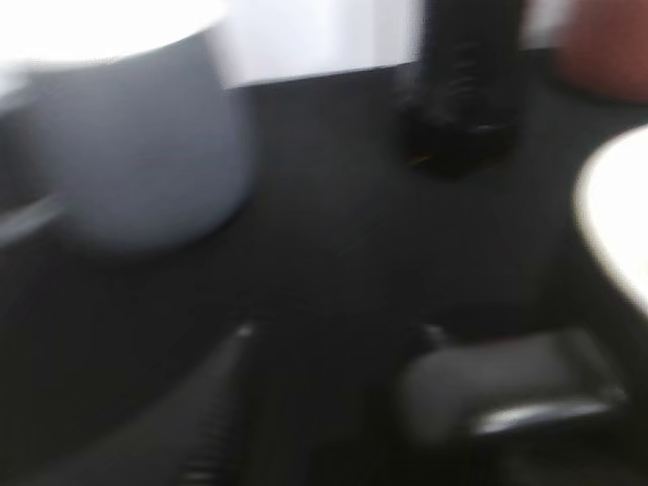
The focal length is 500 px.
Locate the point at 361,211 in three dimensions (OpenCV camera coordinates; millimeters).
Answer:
(17, -7, 216)

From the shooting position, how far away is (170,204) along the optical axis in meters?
0.193

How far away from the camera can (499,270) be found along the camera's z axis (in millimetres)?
181

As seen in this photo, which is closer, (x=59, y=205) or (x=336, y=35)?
(x=59, y=205)

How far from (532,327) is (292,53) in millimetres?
268

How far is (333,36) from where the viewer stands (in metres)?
0.356

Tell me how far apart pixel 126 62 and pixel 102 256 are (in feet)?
0.264

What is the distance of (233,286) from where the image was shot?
18.4 cm

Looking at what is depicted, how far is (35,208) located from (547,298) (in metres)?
0.210

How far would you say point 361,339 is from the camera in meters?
0.160

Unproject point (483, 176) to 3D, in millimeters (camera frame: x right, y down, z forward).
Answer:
(74, -23, 233)

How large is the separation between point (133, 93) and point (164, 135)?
0.059 feet

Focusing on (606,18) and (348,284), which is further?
(606,18)

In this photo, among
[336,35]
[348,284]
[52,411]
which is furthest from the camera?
[336,35]

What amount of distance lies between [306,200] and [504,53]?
10.3cm

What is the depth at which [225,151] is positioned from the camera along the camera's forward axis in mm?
210

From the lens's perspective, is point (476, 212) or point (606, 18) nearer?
point (476, 212)

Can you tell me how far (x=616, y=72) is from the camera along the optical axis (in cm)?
27.9

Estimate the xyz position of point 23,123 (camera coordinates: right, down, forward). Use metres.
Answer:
(-0.103, -0.035, 0.172)

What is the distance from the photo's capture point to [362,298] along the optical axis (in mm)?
175

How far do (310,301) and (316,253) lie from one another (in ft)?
0.085

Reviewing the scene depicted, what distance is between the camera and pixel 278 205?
0.225 meters

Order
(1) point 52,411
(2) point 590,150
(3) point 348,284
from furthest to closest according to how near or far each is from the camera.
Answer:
(2) point 590,150 → (3) point 348,284 → (1) point 52,411
